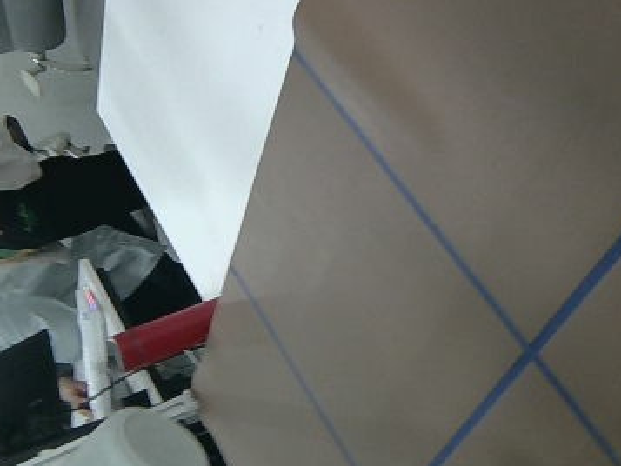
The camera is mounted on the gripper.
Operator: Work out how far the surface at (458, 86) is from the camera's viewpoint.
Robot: The camera is 0.652 m from the surface at (458, 86).
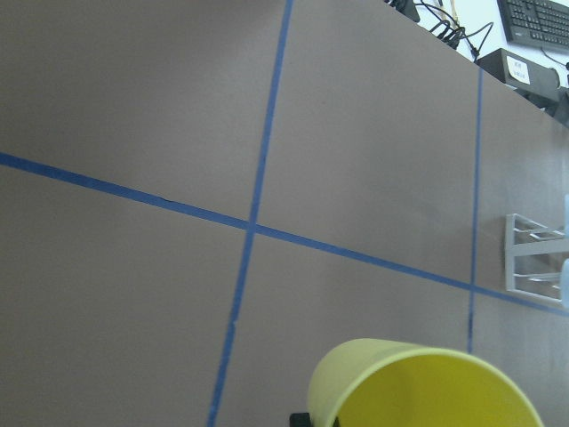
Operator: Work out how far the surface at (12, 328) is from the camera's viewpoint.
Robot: The camera is 0.338 m from the surface at (12, 328).
